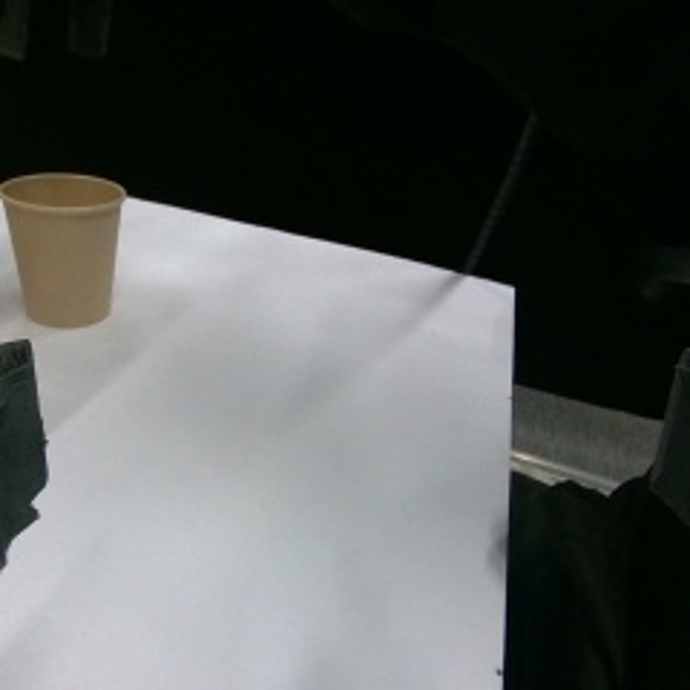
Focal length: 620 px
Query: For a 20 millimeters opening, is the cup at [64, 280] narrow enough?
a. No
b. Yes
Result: a
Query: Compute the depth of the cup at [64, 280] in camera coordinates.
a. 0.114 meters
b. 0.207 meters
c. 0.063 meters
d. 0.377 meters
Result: d
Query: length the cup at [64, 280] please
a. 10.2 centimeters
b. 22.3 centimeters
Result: a
